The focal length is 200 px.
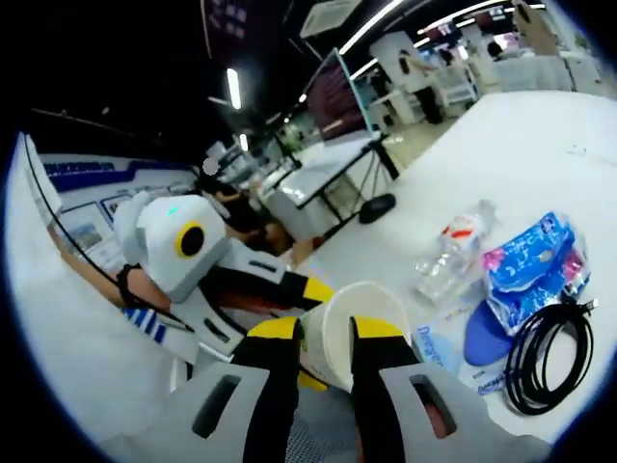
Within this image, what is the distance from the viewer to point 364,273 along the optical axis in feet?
1.121

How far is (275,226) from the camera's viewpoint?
5.871 ft

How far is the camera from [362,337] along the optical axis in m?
0.083

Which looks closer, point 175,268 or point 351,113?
point 175,268

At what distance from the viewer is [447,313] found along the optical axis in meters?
0.181

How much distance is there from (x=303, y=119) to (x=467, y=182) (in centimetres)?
457.2

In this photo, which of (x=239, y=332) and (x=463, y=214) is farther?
(x=463, y=214)

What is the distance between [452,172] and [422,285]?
0.302 m

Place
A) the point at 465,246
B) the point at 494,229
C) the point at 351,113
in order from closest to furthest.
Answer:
the point at 465,246 < the point at 494,229 < the point at 351,113

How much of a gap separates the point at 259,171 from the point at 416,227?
14.273 feet

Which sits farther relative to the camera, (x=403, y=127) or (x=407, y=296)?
(x=403, y=127)

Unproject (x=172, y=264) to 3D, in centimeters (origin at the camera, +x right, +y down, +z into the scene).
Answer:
(-9.7, 2.6, 10.7)

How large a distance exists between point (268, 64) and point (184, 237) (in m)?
4.375

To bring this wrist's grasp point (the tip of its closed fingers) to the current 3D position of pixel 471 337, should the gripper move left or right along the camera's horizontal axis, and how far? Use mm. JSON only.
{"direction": "right", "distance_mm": 145}

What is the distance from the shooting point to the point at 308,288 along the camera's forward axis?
0.523 feet

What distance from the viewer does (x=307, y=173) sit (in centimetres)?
60.1

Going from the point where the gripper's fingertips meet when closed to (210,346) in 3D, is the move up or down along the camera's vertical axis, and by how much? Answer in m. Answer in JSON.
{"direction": "down", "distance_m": 0.030}

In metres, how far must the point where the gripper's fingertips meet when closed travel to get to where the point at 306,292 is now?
0.037

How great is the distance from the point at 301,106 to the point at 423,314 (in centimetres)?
485.3

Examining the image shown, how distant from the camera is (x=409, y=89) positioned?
8.089 feet

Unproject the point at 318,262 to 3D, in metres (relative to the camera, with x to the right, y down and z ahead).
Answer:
(-0.001, 0.085, 0.459)

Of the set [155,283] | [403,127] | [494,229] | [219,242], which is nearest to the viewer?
[155,283]

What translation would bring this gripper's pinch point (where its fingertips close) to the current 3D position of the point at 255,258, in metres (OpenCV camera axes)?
(-0.068, -0.026, 0.047)

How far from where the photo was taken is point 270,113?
4.199 meters

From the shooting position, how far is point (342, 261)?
16.05 inches

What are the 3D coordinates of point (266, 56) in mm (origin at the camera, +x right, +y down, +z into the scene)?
(-978, -3144, 2733)

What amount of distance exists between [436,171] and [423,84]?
3.051 m
